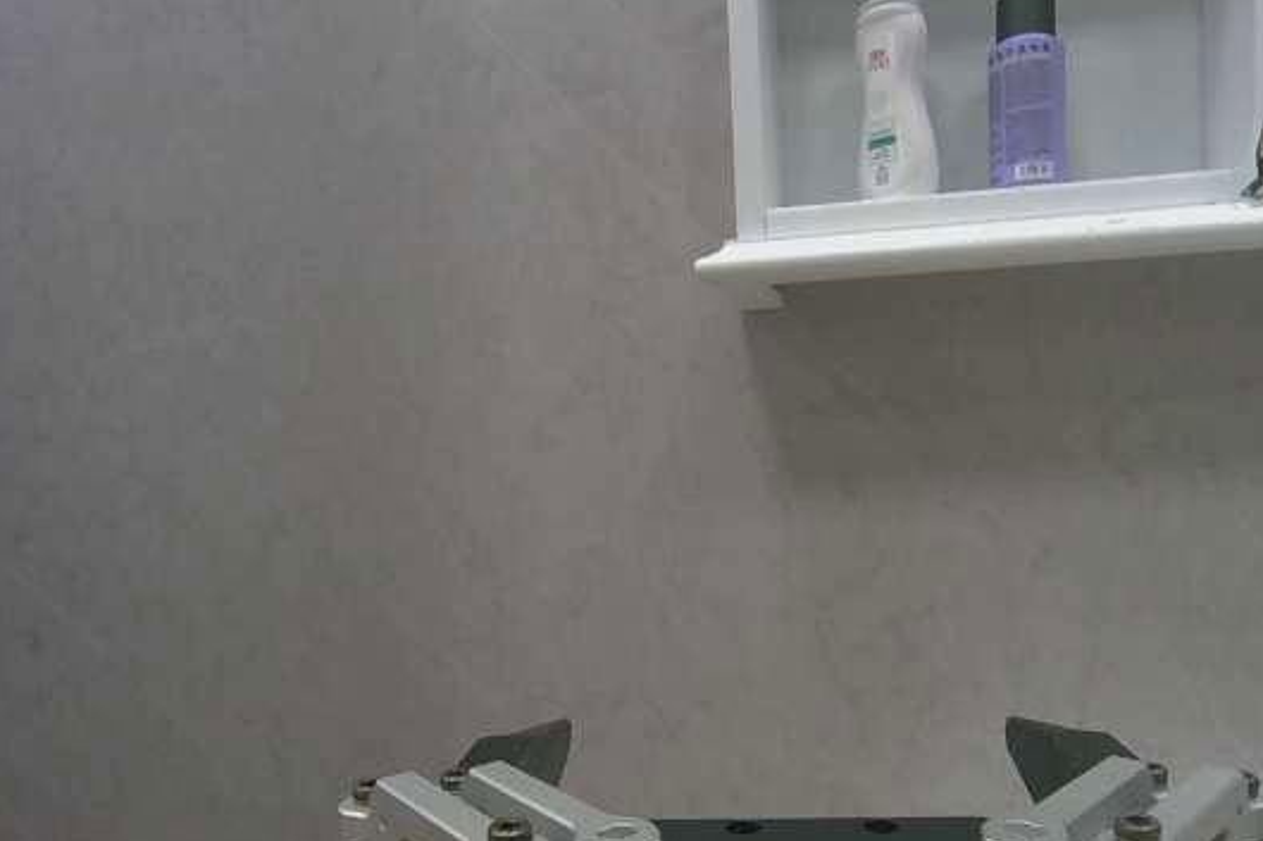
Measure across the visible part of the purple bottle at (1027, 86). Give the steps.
Real size ~ 4.2 cm
Opposite edges: (990, 86), (1064, 86)
Apparent size = 1064 - 990 = 74 px
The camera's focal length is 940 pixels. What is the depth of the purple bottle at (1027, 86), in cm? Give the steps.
Distance from the camera = focal length * real size / apparent size = 940 * 4.2 / 74 = 53.4 cm
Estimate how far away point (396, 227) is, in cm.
70.8
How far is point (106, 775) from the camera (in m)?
0.799
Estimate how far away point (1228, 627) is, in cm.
60.8
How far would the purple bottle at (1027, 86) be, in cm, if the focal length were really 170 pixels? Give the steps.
Distance from the camera = focal length * real size / apparent size = 170 * 4.2 / 74 = 9.6 cm
